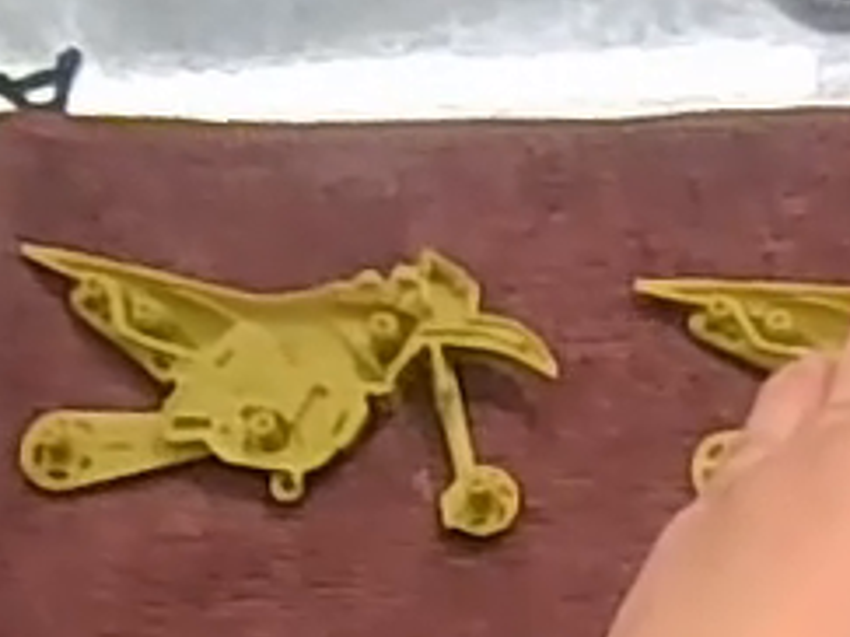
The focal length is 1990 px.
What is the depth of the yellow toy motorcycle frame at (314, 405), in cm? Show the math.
Edge pixels: (66, 305), (558, 362)
Physical size ~ 9.8 cm
Size in pixels = sqrt((558 - 66)**2 + (362 - 305)**2) = 495 px
Depth = focal length * physical size / size in pixels = 1990 * 9.8 / 495 = 39.4 cm
